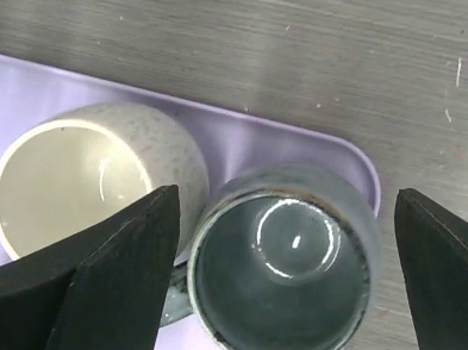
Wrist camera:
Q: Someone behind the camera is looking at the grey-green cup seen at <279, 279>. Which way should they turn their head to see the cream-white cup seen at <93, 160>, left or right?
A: left
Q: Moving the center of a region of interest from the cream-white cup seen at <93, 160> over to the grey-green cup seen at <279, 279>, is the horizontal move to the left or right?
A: right
